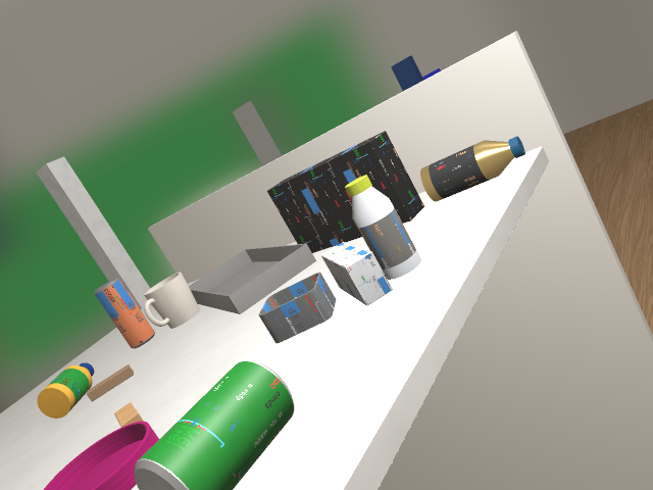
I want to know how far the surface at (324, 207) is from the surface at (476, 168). 26.7 cm.
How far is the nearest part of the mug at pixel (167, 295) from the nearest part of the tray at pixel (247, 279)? 0.8 cm.
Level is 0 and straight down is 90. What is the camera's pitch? 12 degrees.
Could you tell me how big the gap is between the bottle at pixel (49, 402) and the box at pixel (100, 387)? 2.2 cm.
